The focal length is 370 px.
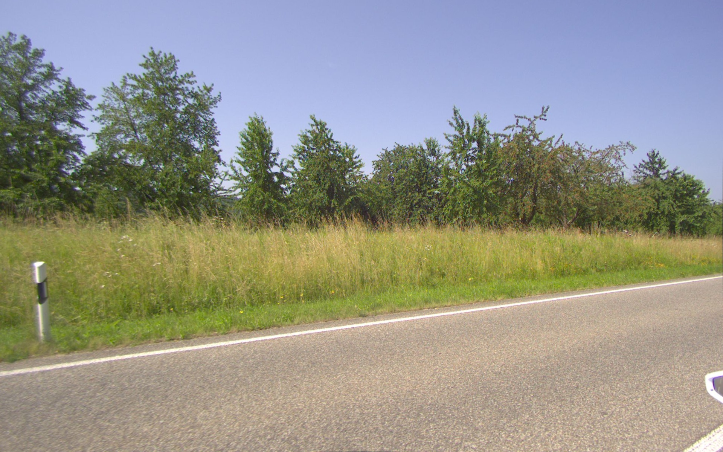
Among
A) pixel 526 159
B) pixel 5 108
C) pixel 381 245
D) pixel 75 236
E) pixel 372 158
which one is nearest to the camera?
pixel 75 236

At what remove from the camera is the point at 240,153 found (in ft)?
83.3

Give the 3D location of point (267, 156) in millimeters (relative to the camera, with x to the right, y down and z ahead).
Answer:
(-6069, -4336, 23151)

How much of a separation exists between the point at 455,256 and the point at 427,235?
112cm

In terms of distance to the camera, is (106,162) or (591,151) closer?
(106,162)

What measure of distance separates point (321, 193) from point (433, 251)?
55.6 ft

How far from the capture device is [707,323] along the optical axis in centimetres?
616

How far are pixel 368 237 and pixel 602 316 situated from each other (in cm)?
645

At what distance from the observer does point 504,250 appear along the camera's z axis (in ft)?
41.4

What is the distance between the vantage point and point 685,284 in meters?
10.4

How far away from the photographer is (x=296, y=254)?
9.53 metres

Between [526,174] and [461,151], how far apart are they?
10.2m

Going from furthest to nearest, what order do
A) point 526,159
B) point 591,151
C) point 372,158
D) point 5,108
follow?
point 372,158 → point 591,151 → point 526,159 → point 5,108

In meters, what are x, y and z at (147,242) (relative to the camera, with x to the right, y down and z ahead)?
(-4.79, 0.30, 8.19)

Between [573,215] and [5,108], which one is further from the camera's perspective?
[573,215]

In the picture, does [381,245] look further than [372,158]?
No

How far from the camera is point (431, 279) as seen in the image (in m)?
10.1

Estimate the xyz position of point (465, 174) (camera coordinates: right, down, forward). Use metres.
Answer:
(6.64, -3.43, 24.23)

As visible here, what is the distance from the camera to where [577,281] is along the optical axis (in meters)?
10.2

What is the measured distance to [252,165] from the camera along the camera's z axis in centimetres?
2394

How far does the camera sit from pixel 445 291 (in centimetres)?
794

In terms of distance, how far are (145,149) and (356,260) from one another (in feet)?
71.8

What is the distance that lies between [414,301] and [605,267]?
446 inches
